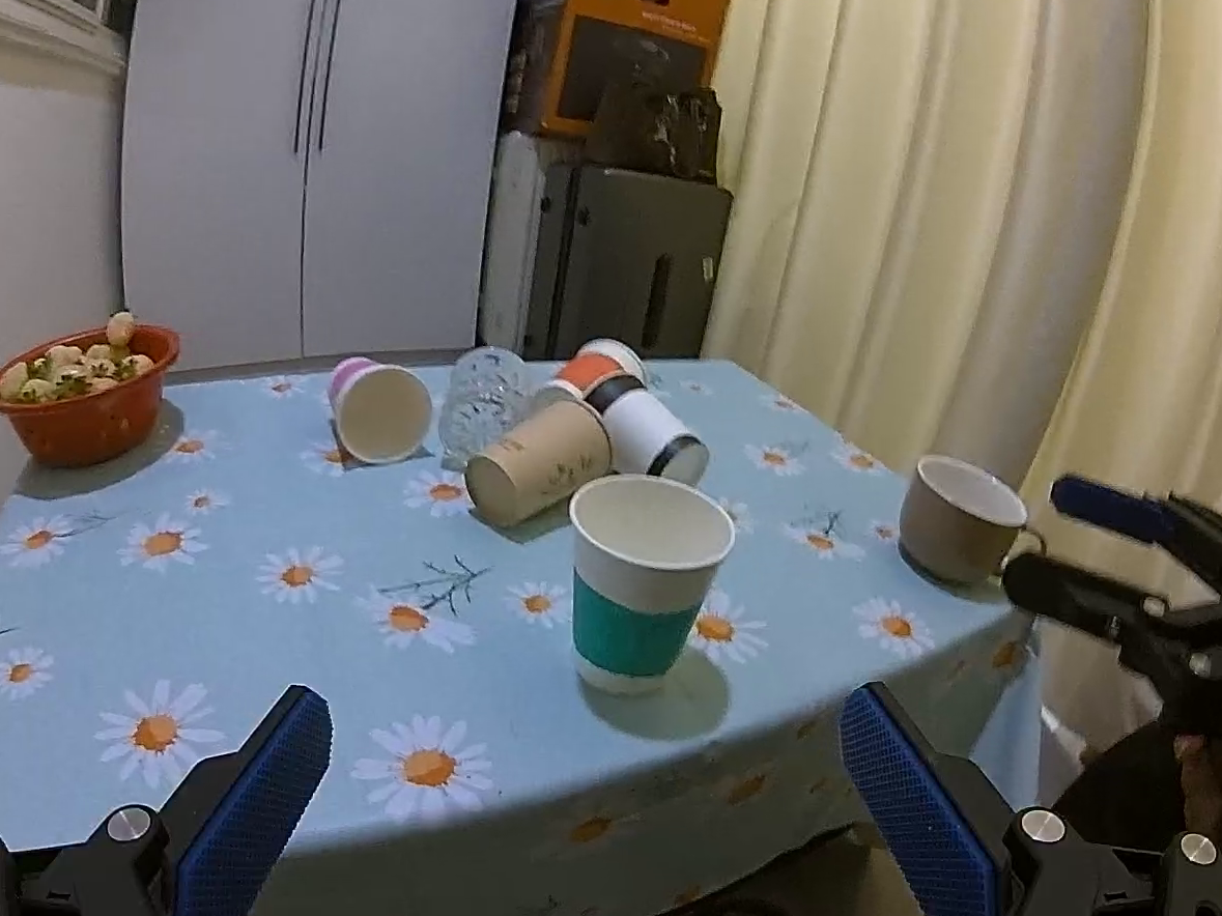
Operator: If the robot turns its camera a little to the right, does the pink cup at (381,407) move toward the middle of the view?
A) yes B) no
Robot: B)
Operator: If the goal is to get the pink cup at (381,407) nearer the photo's vertical midline, should I tap its right or left side?
A) left B) right
Robot: A)
Operator: Would shifting the beige mug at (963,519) a little to the right in the picture bring it closer to the teal-banded paper cup at (629,528) there?
A) yes B) no
Robot: B)
Operator: To nest the beige mug onto the teal-banded paper cup at (629,528), which horizontal direction must the beige mug move as the camera sees it: right or left?
A) left B) right
Robot: A)
